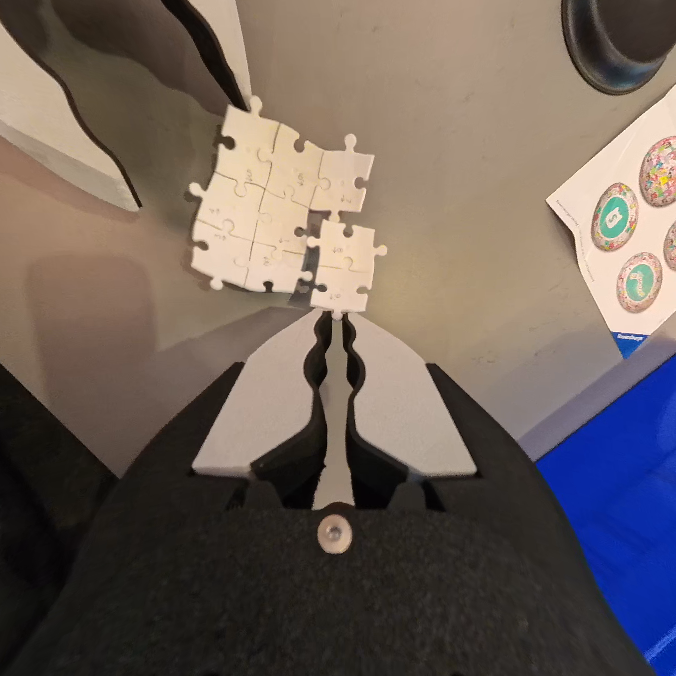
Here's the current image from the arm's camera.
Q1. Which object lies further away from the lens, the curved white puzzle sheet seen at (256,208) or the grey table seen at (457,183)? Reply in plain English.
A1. Of the two, the curved white puzzle sheet seen at (256,208) and the grey table seen at (457,183), the farther is the grey table.

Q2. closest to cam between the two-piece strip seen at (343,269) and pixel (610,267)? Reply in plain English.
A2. Of the two-piece strip seen at (343,269) and pixel (610,267), nearest the camera position is the two-piece strip seen at (343,269).

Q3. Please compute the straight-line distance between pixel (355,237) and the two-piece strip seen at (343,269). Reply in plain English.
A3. The 3D distance between pixel (355,237) and the two-piece strip seen at (343,269) comes to 0.7 inches.

